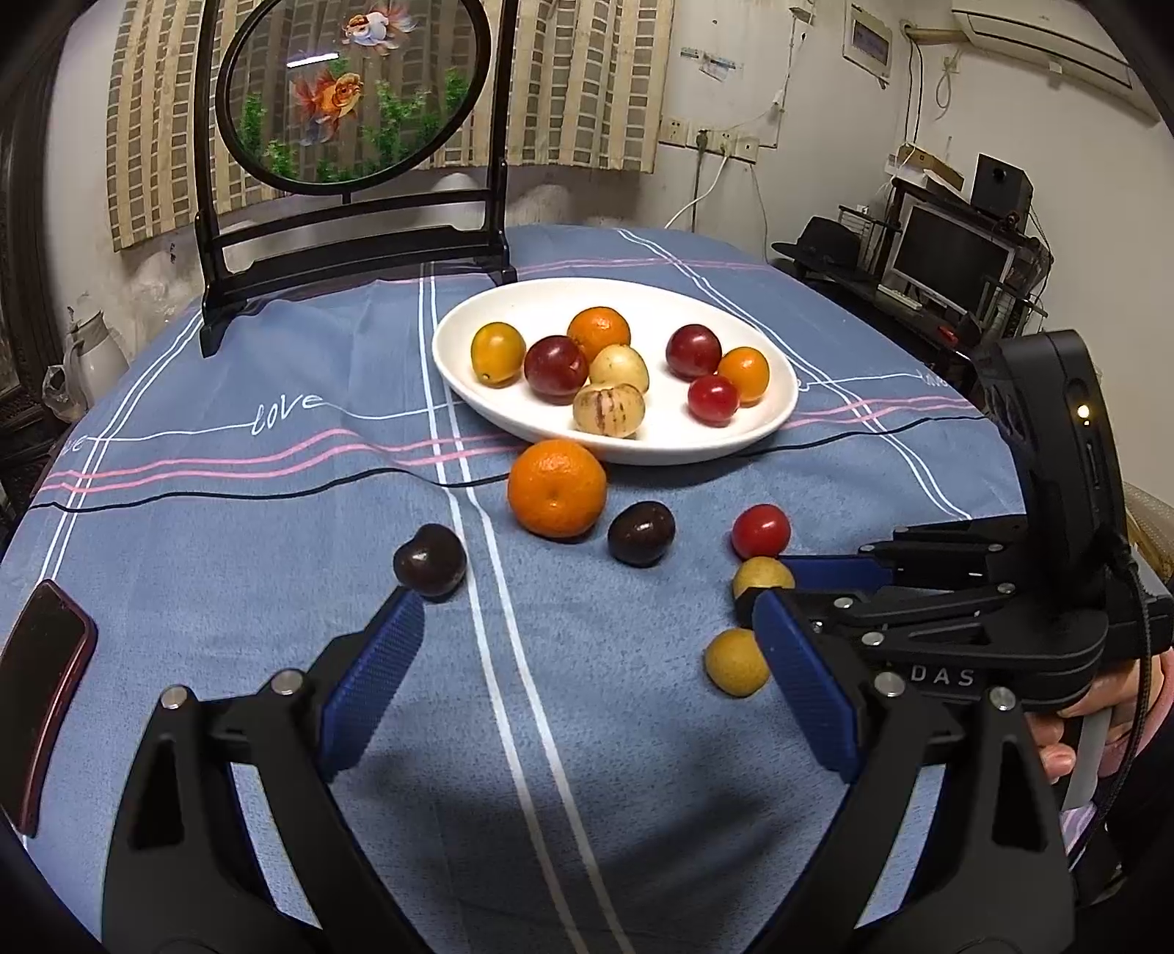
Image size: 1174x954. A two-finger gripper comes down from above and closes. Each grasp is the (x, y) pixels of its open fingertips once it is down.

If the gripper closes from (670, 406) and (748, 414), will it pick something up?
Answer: Yes

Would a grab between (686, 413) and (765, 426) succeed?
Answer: No

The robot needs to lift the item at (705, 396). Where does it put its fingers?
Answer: [[669, 412], [748, 412]]

